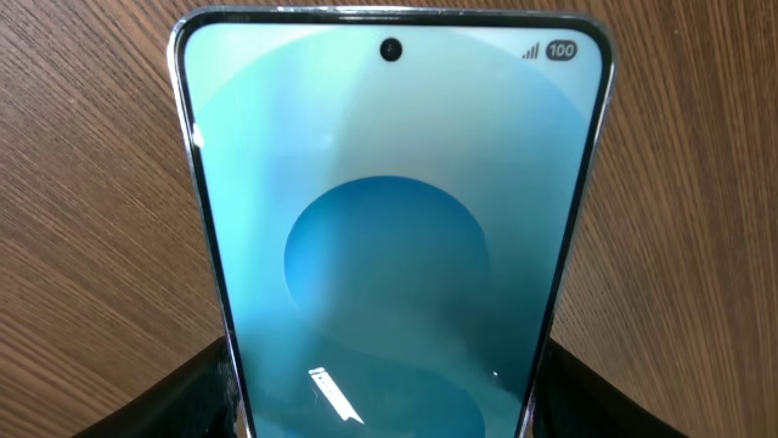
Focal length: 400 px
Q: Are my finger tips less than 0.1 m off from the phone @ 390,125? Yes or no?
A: Yes.
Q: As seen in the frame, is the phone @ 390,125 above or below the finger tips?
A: Above.
